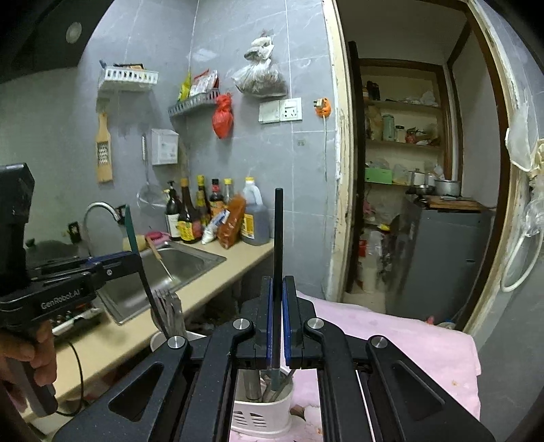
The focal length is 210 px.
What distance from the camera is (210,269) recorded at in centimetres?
62.1

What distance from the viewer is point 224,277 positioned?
0.581 m

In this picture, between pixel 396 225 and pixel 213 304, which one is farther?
pixel 396 225

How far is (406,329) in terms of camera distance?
0.335m

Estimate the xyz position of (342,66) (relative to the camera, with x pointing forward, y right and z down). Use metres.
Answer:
(0.531, 0.239, -0.563)

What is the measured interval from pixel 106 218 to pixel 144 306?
47.1cm

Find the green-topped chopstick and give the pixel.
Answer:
[131, 227]

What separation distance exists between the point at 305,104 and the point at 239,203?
430 millimetres

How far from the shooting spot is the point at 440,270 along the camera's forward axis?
84.7 cm

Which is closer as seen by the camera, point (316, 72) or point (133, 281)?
point (316, 72)

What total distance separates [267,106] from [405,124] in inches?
60.85

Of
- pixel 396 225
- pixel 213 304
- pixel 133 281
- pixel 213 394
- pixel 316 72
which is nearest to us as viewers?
pixel 213 394

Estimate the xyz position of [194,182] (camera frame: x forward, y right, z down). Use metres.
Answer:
(0.980, -0.396, -0.232)

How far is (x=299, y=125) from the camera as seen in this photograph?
66.8cm

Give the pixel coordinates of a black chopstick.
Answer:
[278, 225]

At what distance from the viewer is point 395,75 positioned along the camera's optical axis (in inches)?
52.16

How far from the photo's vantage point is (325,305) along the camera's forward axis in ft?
1.448

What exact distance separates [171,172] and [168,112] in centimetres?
30.7

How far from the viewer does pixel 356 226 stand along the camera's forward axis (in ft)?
4.808
